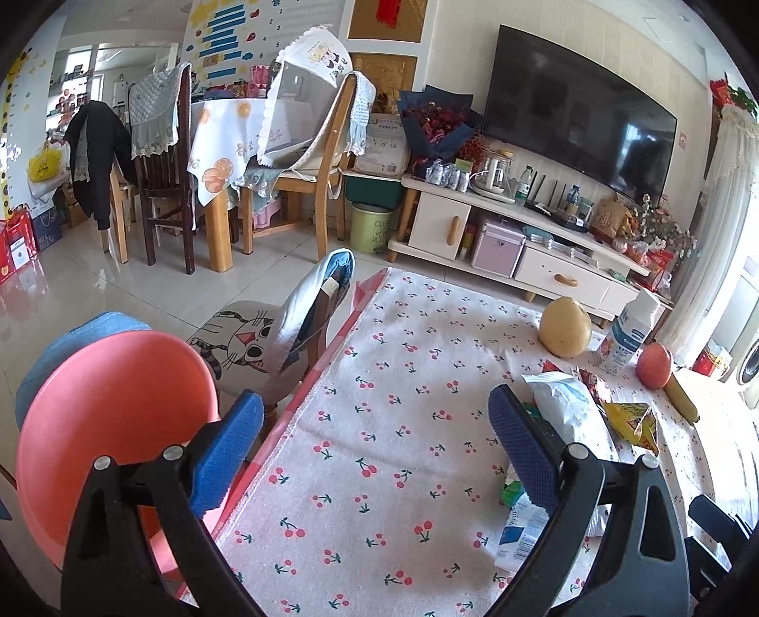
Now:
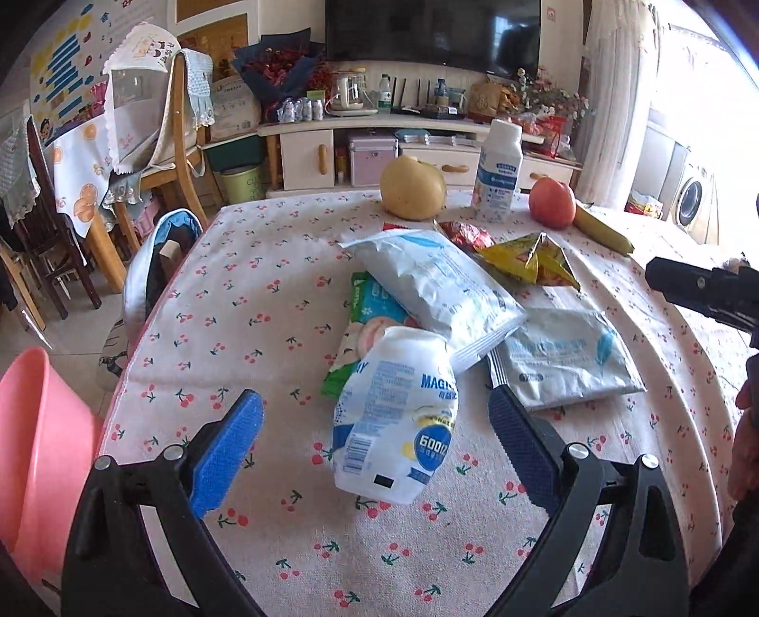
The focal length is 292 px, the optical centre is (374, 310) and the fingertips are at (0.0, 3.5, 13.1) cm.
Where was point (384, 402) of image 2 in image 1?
[543, 516]
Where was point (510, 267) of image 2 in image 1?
[620, 427]
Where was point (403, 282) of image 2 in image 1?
[566, 430]
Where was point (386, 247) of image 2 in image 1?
[558, 394]
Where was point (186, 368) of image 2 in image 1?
[370, 439]
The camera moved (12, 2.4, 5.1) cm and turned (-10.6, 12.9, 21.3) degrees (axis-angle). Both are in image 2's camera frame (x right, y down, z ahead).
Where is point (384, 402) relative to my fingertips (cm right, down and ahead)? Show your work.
Same point in image 1: (543, 516)
Lens distortion: too large to triangulate
Depth by eye ≈ 13.8 cm
Right of the camera ≈ 0.4 cm
Down from the camera ≈ 4.5 cm
From the fingertips = (right, down, depth) - fingertips = (0.4, 4.5, 13.8) - (0.0, 3.5, 13.1) = (0.4, 1.0, 0.7) cm
Between the fingers? maybe
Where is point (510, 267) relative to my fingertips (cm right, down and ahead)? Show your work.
Same point in image 1: (620, 427)
Lens distortion: too large to triangulate
Depth by eye ≈ 22.4 cm
Right of the camera ≈ 11.4 cm
Down from the camera ≈ -3.6 cm
From the fingertips = (right, down, depth) - fingertips = (11.4, -3.6, 22.4) - (0.0, 3.5, 13.1) = (11.4, -7.1, 9.3) cm
Between the fingers? no
